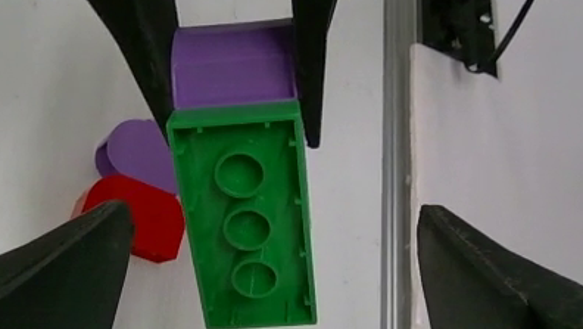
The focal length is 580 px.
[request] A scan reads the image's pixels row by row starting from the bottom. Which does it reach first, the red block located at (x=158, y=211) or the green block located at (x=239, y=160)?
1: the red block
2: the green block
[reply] 1
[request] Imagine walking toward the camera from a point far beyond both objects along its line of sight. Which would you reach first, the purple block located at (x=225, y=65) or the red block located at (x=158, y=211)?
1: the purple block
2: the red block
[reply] 2
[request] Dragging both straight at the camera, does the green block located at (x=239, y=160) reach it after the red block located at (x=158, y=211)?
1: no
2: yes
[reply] 1
